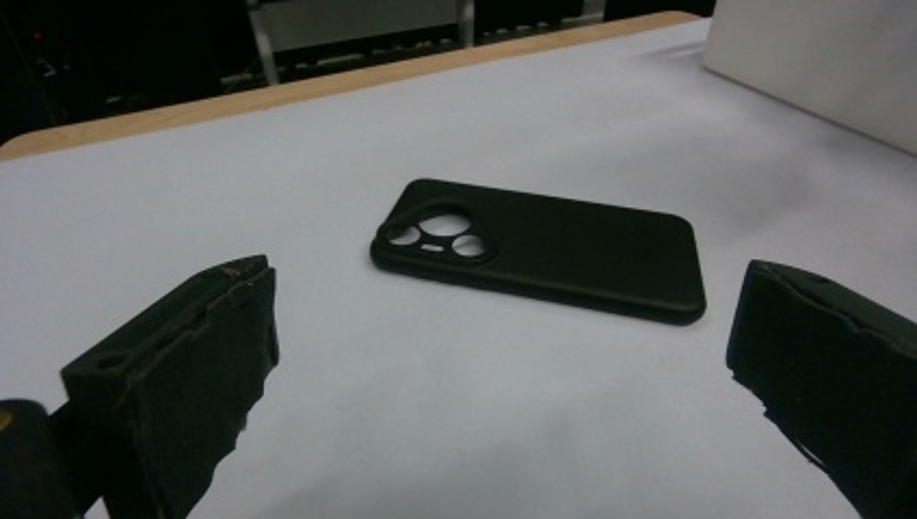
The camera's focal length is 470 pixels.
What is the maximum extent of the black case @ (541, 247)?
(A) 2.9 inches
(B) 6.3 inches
B
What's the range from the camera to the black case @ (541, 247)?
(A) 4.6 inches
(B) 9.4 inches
B
